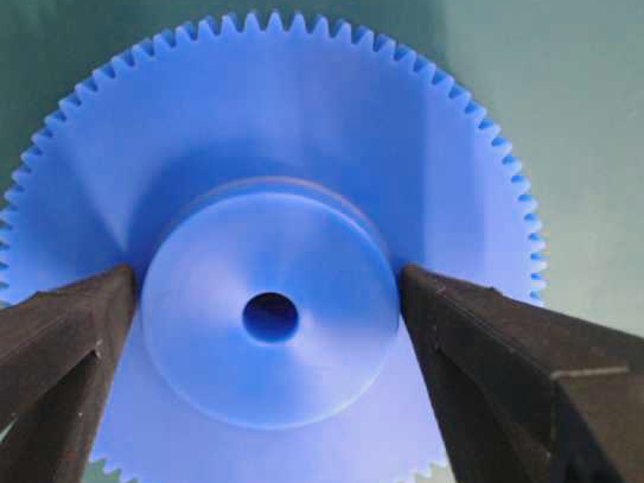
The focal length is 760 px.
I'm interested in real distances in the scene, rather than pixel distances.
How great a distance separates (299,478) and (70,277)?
0.075m

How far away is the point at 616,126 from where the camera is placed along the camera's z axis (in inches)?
7.10

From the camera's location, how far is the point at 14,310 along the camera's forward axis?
5.05 inches

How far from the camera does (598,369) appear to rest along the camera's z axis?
0.325ft

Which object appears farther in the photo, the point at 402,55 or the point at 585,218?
the point at 585,218

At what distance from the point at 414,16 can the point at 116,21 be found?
2.60 inches

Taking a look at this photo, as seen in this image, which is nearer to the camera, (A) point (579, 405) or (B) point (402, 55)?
(A) point (579, 405)

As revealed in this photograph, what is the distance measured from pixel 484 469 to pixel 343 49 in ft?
0.290

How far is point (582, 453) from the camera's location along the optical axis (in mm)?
88

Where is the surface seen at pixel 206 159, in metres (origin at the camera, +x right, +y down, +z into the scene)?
(-0.025, -0.018, 0.164)

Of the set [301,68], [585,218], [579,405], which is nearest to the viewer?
[579,405]

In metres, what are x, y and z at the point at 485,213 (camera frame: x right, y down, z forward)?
(0.037, -0.006, 0.173)

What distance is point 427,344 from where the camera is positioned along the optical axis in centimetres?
14.8

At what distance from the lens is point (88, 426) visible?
0.138 metres

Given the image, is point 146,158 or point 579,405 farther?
point 146,158

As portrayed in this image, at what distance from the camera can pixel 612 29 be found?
0.172m

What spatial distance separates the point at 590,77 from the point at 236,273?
0.092 meters

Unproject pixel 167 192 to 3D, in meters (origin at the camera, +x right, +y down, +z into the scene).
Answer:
(-0.034, -0.011, 0.166)

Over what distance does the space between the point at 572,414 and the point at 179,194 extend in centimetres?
10.2

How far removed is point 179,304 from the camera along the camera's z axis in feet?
0.540

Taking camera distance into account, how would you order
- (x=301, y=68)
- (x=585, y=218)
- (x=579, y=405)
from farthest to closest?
(x=585, y=218)
(x=301, y=68)
(x=579, y=405)

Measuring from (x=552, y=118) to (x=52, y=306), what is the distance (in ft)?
0.390

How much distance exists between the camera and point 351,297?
0.547ft
